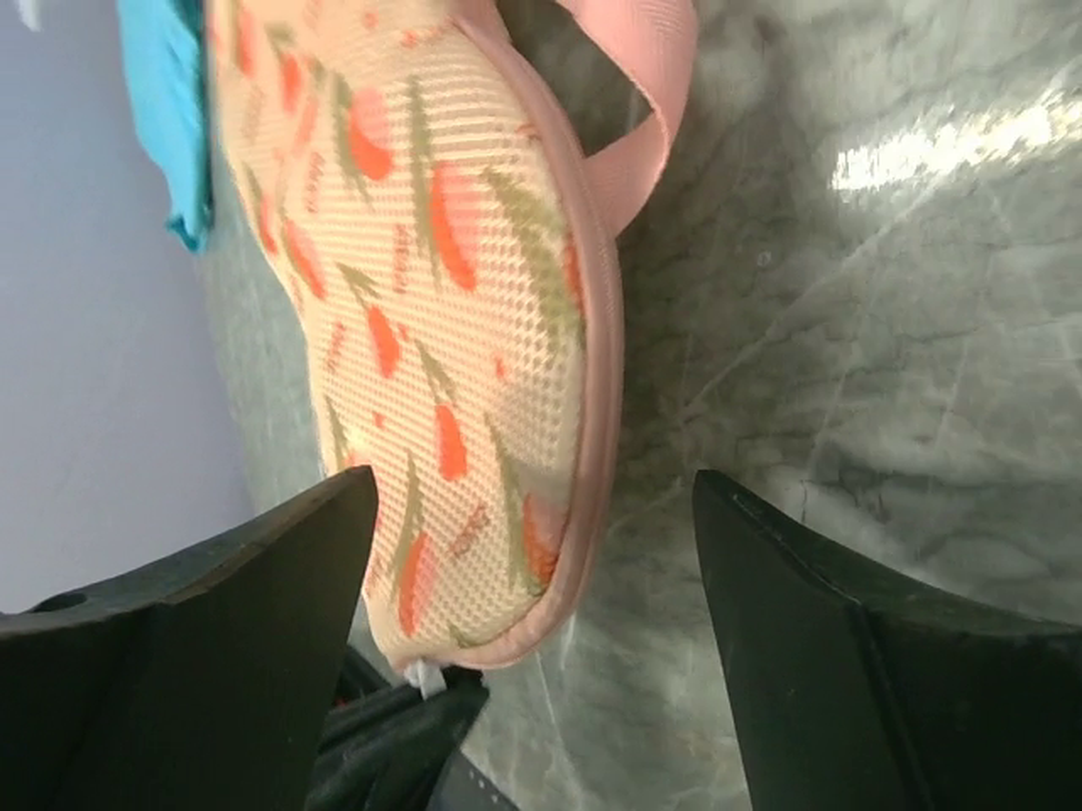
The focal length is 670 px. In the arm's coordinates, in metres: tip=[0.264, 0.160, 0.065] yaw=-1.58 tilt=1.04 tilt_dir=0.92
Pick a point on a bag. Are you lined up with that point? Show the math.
Bag: at (433, 218)
Spot straight below the gripper: (530, 484)
Error right in the image ~ -0.042 m
Error up in the image ~ 0.056 m
Image right, in the arm's axes = (cos(yaw), sin(yaw)) = (cos(-1.58), sin(-1.58)) = (-0.009, -1.000)
Image up, in the arm's axes = (-sin(yaw), cos(yaw)) = (1.000, -0.009)
Move = error right * image right + error up * image up = -0.042 * (-0.009, -1.000) + 0.056 * (1.000, -0.009) = (0.056, 0.041) m
Goal = tip + move = (0.264, 0.160) + (0.056, 0.041) = (0.320, 0.201) m
Length of the move = sqrt(0.056**2 + 0.041**2) = 0.069 m
Lined up (within 0.02 m)? 0.069 >= 0.02, so no
